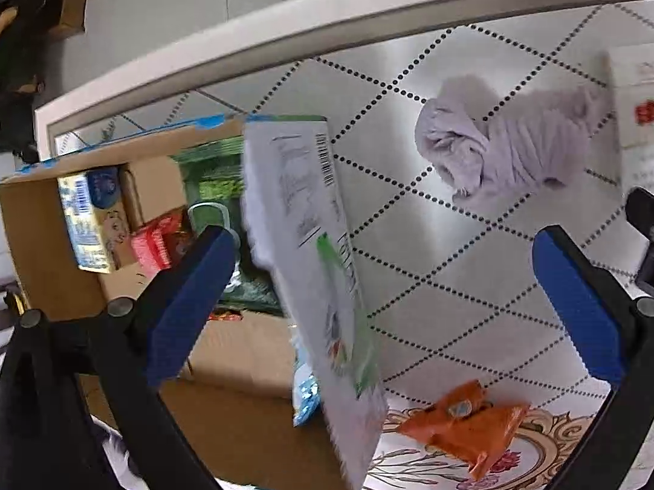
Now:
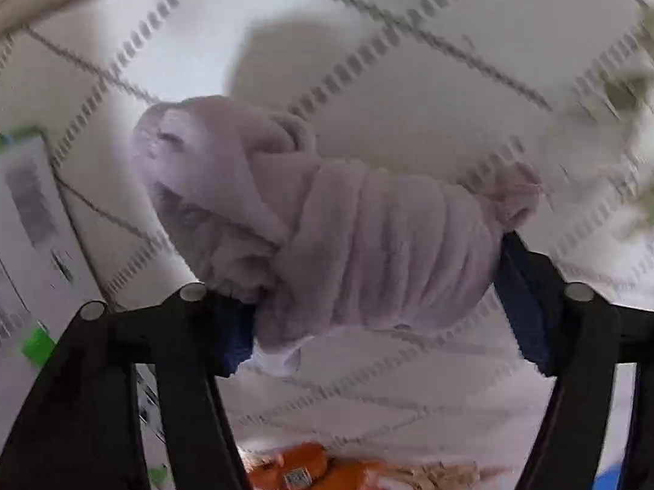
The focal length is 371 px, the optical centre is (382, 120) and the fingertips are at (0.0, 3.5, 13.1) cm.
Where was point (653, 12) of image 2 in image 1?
out of view
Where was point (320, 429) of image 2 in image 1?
[478, 364]
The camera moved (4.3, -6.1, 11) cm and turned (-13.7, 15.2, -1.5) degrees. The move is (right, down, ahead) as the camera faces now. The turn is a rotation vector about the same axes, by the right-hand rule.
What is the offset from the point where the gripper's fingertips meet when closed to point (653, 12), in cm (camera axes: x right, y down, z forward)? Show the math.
Same point in image 1: out of view, so can't triangulate
Depth by eye ~ 11.8 cm
Right of the camera ~ 11.1 cm
Down from the camera ~ -4.4 cm
From the fingertips = (right, down, depth) - fingertips = (11.1, -4.4, 11.8) - (0.0, 3.5, 13.1) = (11.1, -7.9, -1.3) cm
Would closing now pinch that exact spot? no
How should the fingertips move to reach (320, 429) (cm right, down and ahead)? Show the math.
Same point in image 1: (478, 364)
Lens distortion: too large to triangulate
Depth by eye ~ 16.9 cm
Right of the camera ~ -3.9 cm
Down from the camera ~ 19.3 cm
From the fingertips = (right, down, depth) - fingertips = (-3.9, 19.3, 16.9) - (0.0, 3.5, 13.1) = (-3.9, 15.8, 3.8) cm
Would closing now pinch that exact spot? no
